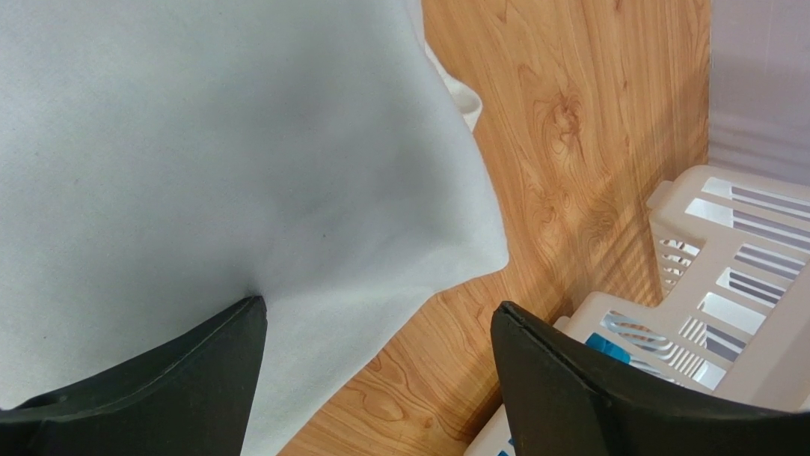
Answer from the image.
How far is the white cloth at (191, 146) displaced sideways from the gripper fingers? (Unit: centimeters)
Left 4.7 cm

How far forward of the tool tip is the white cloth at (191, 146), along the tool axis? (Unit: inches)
0.6 in

